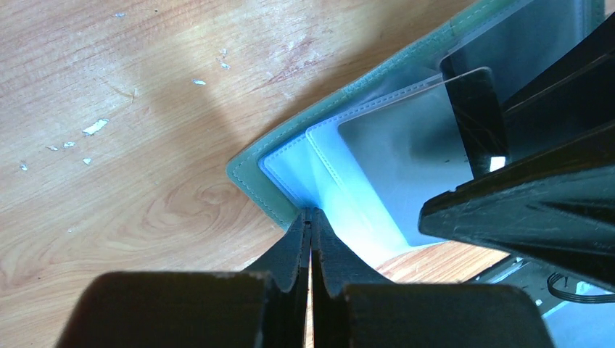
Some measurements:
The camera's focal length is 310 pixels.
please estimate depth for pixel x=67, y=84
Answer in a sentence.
Pixel x=67, y=84 has a depth from the camera of 3.9 in.
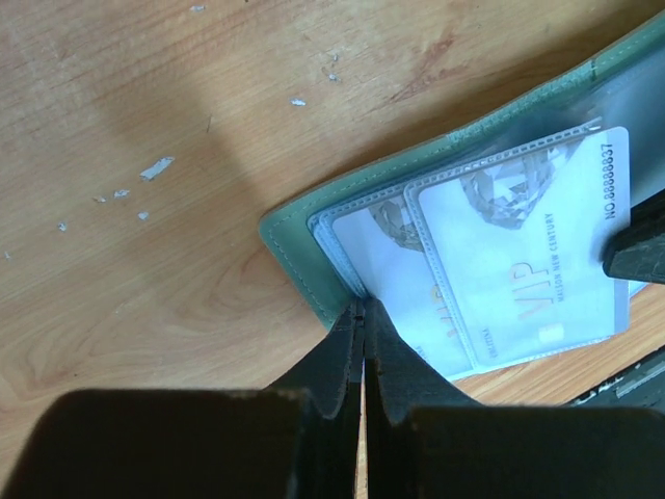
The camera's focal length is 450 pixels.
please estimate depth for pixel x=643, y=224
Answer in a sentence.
Pixel x=643, y=224 has a depth from the camera of 4.6 in.
